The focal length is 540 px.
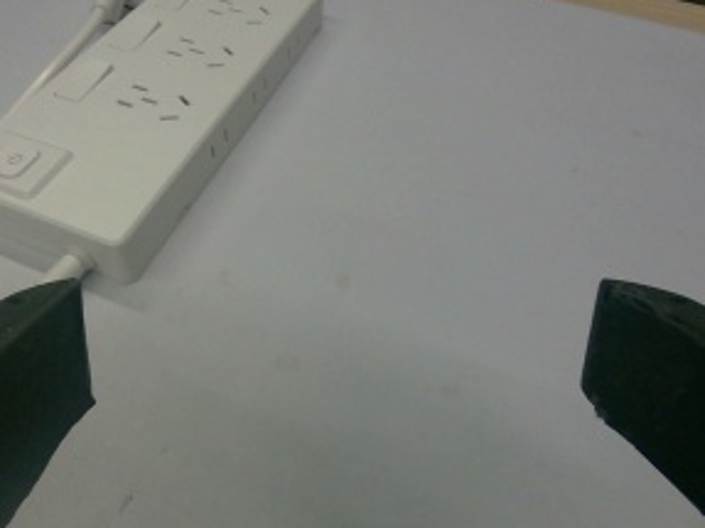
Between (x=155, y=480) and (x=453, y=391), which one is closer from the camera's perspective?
(x=155, y=480)

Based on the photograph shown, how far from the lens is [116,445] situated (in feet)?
0.538

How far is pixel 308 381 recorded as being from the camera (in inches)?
7.37

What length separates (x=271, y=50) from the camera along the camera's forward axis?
0.872 feet

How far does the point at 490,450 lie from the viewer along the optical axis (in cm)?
18.2

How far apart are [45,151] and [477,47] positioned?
25.0cm

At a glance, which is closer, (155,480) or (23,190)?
(155,480)

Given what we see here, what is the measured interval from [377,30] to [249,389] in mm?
244

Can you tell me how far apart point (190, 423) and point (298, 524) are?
0.154 ft

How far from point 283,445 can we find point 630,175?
0.211 metres

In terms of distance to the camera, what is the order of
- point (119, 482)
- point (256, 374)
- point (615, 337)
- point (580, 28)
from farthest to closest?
point (580, 28), point (256, 374), point (119, 482), point (615, 337)

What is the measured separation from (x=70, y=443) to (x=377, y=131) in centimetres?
19.6

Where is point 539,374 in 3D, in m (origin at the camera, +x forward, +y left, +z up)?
(0.201, -0.066, -0.040)

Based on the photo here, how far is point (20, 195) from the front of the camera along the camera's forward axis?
0.188 meters

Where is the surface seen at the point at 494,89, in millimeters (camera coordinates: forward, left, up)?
(306, -77, 96)

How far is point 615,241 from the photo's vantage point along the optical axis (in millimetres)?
247

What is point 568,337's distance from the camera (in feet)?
0.698

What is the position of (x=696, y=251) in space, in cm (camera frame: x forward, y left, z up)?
(24.9, -14.6, 0.5)

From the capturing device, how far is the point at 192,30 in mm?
269

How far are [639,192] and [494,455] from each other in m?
0.156

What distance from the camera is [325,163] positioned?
25.5 centimetres

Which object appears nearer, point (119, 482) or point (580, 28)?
point (119, 482)

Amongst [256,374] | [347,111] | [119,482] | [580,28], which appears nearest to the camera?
[119,482]
